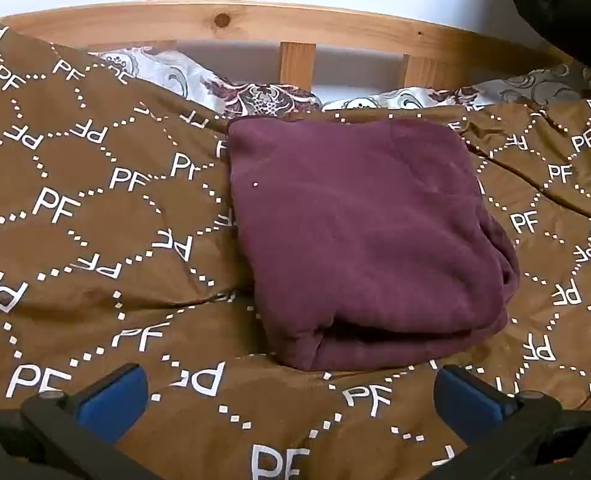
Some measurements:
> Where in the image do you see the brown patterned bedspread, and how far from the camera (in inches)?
33,226, 11.3 inches
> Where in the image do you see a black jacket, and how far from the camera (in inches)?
This image doesn't seem to have a black jacket in it.
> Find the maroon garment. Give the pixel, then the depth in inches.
365,238, 11.3 inches
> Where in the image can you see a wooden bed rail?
226,20
